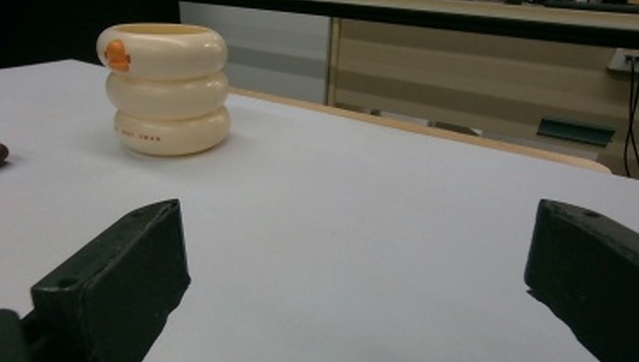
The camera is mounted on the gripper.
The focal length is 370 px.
Does the spot at (174, 9) or the cream ribbed cup at (165, 88) sit farther from the camera?
=> The spot at (174, 9).
Is the spot at (315, 122) in front of the spot at (492, 74), as seen from the camera?
=> Yes.
The spot at (528, 88) or the spot at (459, 355): which one is nearer the camera?
=> The spot at (459, 355).
Depth to the spot at (325, 19), please. [feet]
=> 4.7 feet.
